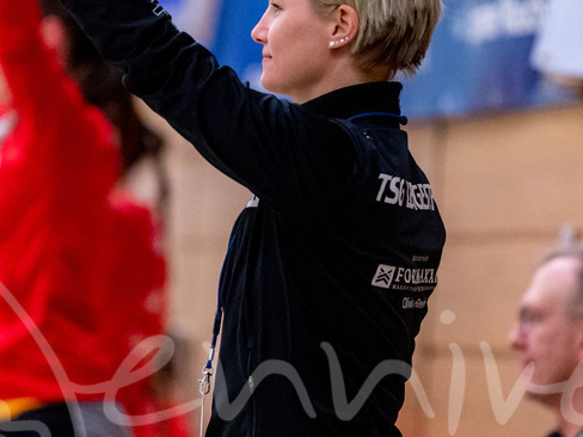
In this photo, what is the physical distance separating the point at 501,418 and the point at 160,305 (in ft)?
3.27

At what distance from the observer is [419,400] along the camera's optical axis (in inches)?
283

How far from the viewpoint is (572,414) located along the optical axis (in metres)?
5.16

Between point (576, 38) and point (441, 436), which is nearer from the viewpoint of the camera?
point (576, 38)

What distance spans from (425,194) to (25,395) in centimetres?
187

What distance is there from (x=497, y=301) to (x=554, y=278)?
1.44 metres

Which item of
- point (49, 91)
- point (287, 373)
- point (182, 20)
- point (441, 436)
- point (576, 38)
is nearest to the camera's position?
point (287, 373)

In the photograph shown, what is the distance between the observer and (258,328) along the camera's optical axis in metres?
3.24

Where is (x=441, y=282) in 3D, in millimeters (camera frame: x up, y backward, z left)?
(-182, -7120, -427)

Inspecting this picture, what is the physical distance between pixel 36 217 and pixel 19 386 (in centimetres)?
36

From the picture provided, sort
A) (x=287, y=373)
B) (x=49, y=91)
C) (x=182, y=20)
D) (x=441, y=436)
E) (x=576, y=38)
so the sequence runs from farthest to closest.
(x=182, y=20)
(x=441, y=436)
(x=576, y=38)
(x=49, y=91)
(x=287, y=373)

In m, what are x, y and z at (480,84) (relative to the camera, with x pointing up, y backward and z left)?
(0.36, -6.66, -0.50)

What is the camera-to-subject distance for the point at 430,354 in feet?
23.6

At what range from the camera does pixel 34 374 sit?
5118mm

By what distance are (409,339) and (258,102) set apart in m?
0.51

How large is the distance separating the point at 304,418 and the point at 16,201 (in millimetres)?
2105

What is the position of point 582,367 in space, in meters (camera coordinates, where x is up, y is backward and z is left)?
(-0.31, -5.16, -0.60)

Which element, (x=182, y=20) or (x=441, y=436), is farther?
(x=182, y=20)

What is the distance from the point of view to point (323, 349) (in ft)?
10.5

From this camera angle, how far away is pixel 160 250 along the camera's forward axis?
655 centimetres

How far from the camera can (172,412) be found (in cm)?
733

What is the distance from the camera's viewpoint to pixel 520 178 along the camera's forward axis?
6.70 metres
